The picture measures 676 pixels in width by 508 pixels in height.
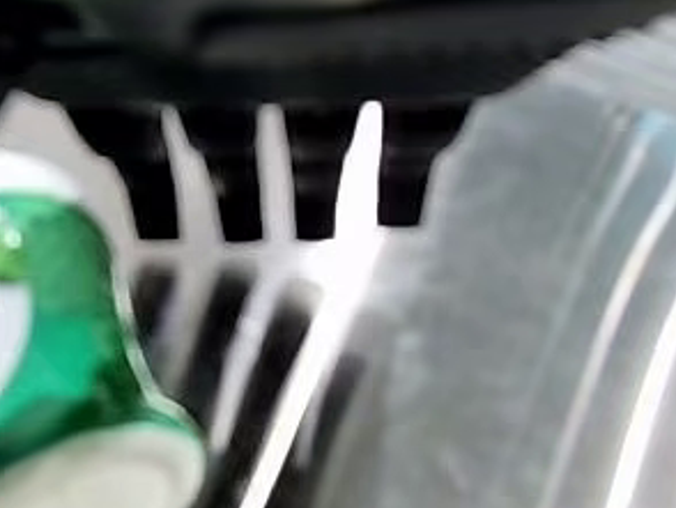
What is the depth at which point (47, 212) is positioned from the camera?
0.509ft

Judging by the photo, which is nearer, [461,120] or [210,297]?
[461,120]

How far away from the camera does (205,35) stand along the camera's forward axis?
2.48 inches

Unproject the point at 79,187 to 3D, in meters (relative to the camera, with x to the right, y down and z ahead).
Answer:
(-0.084, -0.022, 0.220)

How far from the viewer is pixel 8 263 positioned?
14.2cm

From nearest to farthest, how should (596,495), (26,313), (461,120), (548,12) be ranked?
(548,12) → (461,120) → (26,313) → (596,495)

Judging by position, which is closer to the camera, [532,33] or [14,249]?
[532,33]

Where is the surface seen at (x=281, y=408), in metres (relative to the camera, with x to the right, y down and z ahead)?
(-0.015, 0.040, 0.179)

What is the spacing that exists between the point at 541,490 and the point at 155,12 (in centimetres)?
15.8

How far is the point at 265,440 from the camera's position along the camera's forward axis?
6.72 inches

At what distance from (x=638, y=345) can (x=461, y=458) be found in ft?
0.261

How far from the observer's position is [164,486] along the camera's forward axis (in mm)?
149

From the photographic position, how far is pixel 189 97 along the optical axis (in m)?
0.077

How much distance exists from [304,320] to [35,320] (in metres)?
0.081

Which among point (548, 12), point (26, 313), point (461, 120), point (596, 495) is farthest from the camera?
point (596, 495)

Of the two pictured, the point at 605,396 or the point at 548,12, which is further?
the point at 605,396

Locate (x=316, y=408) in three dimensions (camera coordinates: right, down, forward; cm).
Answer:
(-0.6, 4.0, 18.1)

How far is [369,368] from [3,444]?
0.097 meters

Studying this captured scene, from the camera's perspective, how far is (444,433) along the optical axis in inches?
7.25

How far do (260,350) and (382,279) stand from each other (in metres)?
0.050

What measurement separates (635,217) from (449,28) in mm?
233

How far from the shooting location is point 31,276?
144 mm

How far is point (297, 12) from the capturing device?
2.37 inches
